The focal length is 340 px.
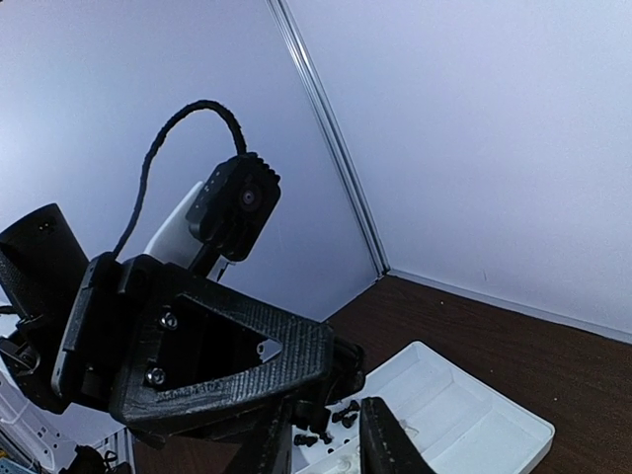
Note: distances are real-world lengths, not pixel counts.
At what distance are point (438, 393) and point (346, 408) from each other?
0.14m

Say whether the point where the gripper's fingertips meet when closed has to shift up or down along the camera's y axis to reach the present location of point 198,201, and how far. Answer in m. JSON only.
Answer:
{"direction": "up", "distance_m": 0.071}

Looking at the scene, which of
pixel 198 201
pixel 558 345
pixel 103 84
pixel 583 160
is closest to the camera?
pixel 198 201

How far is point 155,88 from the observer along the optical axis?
1.813 feet

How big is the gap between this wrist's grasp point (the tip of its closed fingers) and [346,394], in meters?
0.01

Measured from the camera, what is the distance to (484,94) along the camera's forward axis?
0.41 metres

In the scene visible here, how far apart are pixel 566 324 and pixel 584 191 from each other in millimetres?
223

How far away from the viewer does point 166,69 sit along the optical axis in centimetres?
55.5

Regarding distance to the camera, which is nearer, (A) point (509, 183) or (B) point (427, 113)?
(A) point (509, 183)

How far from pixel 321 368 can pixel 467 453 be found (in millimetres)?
374

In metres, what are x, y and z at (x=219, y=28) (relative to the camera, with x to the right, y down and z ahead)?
(-0.212, -0.432, 0.591)

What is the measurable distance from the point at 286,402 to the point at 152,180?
589 millimetres

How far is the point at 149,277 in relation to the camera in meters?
0.12

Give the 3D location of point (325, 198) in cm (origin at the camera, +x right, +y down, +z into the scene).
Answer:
(1.0, -8.1, 76.6)

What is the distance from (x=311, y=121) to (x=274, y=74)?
0.450 feet

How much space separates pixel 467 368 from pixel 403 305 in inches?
9.00

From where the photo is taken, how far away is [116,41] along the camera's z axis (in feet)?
1.63

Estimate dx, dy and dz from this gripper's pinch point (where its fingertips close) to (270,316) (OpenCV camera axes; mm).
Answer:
(-18, -28, 12)

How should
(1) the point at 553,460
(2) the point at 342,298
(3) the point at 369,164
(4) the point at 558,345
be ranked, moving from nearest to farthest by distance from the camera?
(1) the point at 553,460, (4) the point at 558,345, (3) the point at 369,164, (2) the point at 342,298

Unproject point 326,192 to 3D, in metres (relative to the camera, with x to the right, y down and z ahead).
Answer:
(0.012, -0.097, 0.764)

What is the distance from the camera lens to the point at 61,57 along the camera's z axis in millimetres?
447

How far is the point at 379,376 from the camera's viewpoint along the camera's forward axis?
477 millimetres

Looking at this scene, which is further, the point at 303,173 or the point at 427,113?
the point at 303,173

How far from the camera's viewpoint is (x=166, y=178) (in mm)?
581

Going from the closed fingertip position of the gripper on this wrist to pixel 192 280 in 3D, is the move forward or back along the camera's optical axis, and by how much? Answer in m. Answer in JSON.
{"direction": "forward", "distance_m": 0.028}

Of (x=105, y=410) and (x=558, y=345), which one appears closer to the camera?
(x=105, y=410)

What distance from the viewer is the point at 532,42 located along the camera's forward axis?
315 millimetres
